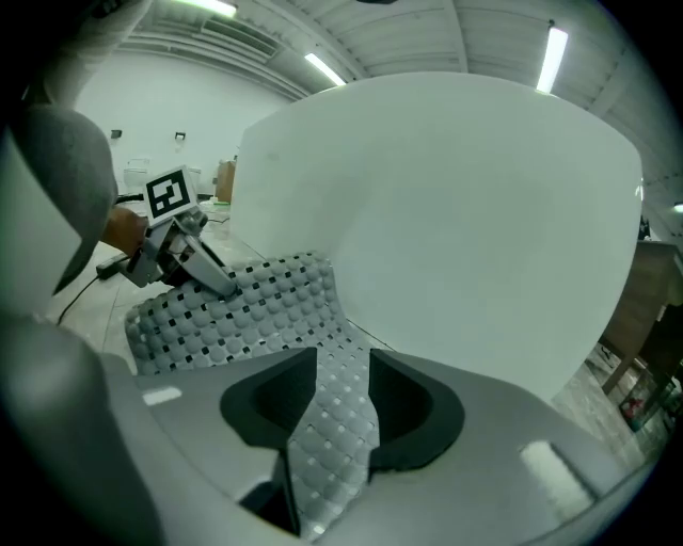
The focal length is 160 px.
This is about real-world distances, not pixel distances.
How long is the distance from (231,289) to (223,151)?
10.595ft

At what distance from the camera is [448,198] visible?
223 mm

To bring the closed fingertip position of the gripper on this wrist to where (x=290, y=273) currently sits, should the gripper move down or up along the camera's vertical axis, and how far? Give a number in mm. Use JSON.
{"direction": "up", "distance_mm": 52}

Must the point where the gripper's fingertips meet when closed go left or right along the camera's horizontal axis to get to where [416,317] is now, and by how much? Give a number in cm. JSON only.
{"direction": "right", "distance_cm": 14.6}

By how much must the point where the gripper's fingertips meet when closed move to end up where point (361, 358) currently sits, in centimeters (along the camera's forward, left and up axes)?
(16.4, -3.7, -10.2)

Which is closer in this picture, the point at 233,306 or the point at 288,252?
the point at 233,306

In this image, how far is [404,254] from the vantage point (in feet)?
0.93

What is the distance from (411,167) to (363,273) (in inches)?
8.88

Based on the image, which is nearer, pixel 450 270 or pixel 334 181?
pixel 450 270

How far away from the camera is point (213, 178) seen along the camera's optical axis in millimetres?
1619

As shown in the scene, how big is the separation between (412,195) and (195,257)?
13.40 inches

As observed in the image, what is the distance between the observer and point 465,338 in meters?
0.24

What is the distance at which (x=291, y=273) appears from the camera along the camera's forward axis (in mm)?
268

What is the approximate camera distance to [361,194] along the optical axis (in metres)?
0.31

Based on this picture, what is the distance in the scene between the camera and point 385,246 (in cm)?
30.4

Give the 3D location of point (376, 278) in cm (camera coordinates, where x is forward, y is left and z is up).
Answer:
(32.8, -6.6, -1.3)

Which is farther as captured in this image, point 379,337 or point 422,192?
point 379,337

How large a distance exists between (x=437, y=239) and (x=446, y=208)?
2.12 inches

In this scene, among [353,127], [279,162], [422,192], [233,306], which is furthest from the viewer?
[279,162]

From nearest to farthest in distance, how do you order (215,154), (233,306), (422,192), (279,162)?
(233,306) < (422,192) < (279,162) < (215,154)

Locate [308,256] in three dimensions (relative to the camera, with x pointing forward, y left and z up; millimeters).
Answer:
(295, 66, 30)

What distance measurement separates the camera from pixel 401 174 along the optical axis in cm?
25.8

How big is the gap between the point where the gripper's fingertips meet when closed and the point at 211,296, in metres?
0.20

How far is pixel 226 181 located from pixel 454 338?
9.330 feet

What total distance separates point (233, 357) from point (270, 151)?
0.63 meters

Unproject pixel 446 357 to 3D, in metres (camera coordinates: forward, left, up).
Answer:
(0.263, -0.199, -0.166)

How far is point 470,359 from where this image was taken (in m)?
0.24
